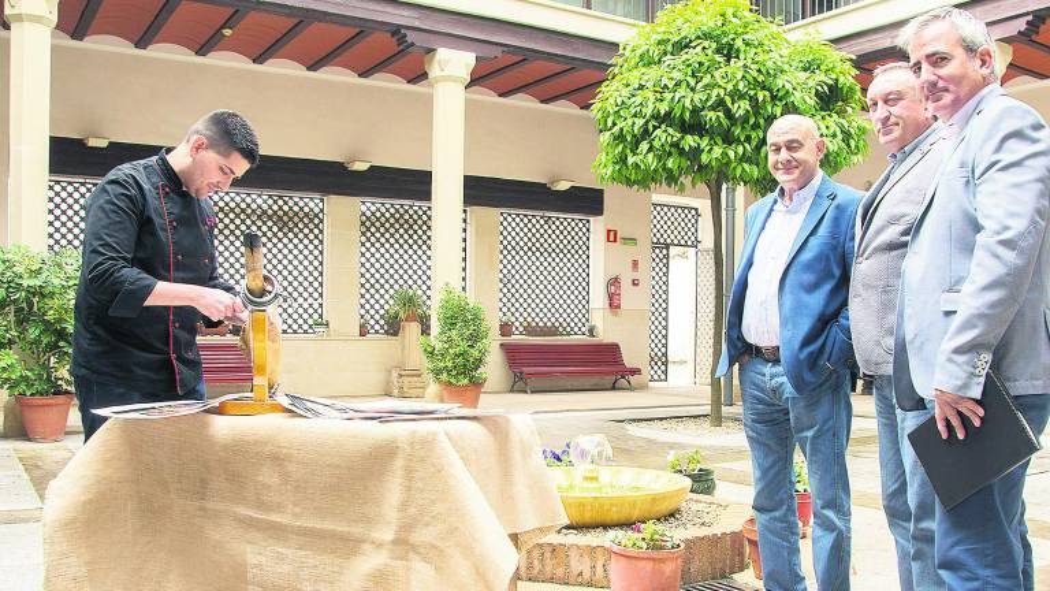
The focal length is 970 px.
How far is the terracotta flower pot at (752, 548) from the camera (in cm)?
411.7
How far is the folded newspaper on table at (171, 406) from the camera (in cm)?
236.5
